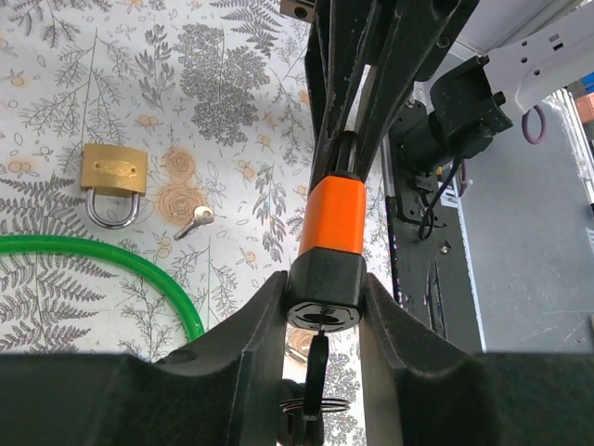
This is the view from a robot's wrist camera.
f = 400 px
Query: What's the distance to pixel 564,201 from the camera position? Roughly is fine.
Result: 69 cm
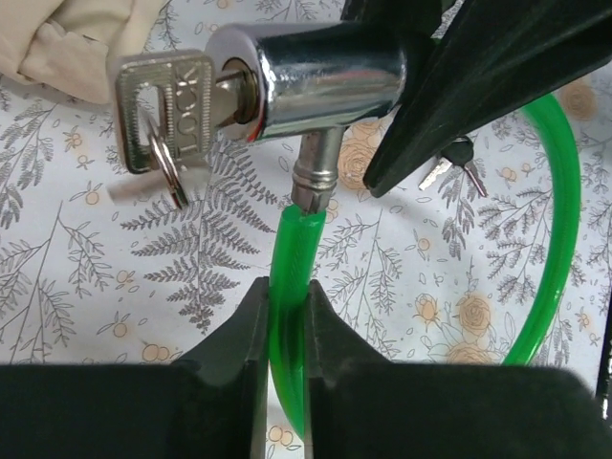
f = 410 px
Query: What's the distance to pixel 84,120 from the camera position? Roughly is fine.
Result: 28 cm
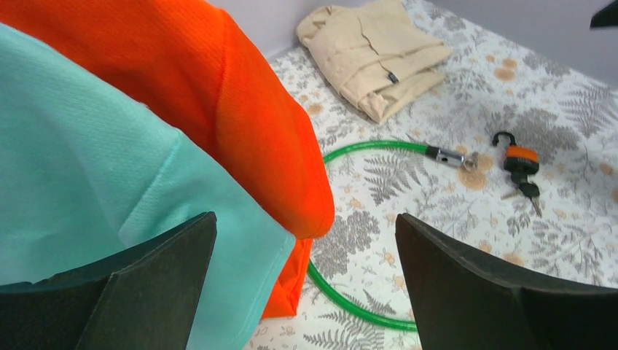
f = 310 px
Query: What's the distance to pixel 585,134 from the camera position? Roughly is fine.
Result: 54 cm
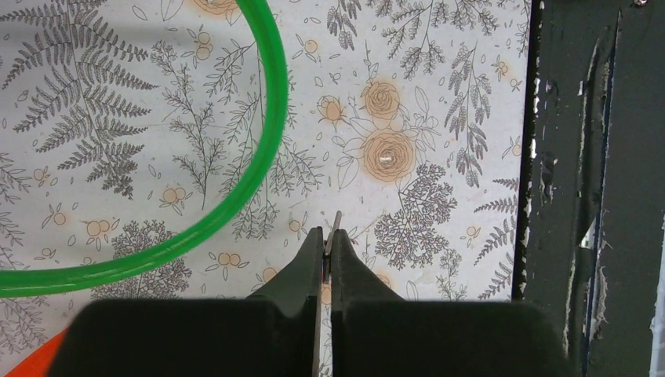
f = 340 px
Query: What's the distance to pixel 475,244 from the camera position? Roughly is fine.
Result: 27 cm
